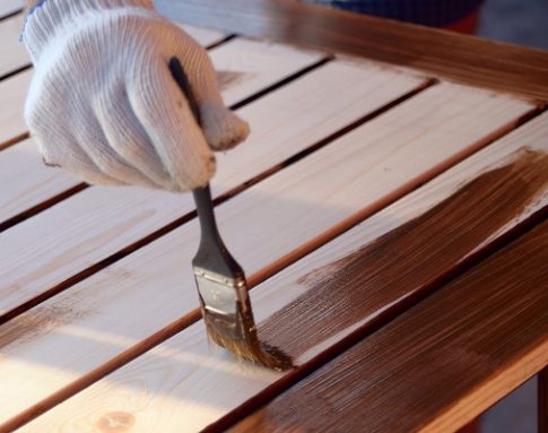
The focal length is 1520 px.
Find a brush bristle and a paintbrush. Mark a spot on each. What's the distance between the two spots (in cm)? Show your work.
Brush bristle: at (253, 352), depth ≈ 90.8 cm
Paintbrush: at (224, 277), depth ≈ 88.3 cm
Difference in the image plane ≈ 4.9 cm
Depth difference = 90.8 - 88.3 = 2.5 cm
Straight-line distance = √(difference in the image plane² + depth difference²) = √(4.9² + 2.5²) = 5.5 cm
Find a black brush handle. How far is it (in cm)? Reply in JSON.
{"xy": [203, 202], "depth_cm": 86.2}
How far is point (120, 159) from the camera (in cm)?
84.0
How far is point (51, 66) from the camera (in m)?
0.851
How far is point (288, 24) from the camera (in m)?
1.328
